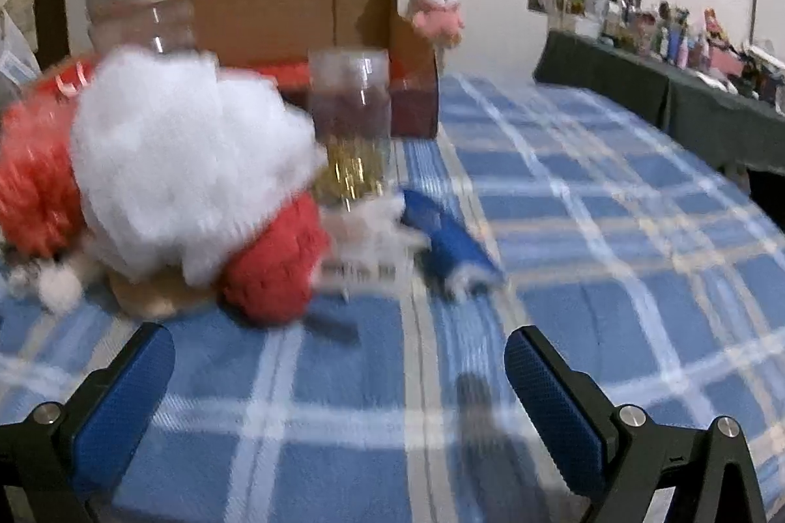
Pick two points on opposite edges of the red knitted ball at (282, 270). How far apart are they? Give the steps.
True size: about 4.1 cm
Edge pixels: (242, 310), (323, 230)
Size in pixels = sqrt((323 - 242)^2 + (310 - 230)^2) = 114 px
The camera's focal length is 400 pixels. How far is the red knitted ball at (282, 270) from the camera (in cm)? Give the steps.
Depth = focal length * true size / size in pixels = 400 * 4.1 / 114 = 14.4 cm
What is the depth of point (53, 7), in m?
1.124
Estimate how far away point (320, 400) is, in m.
0.114
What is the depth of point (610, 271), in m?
0.158
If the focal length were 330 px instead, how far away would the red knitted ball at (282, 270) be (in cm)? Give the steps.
Depth = focal length * true size / size in pixels = 330 * 4.1 / 114 = 11.9 cm
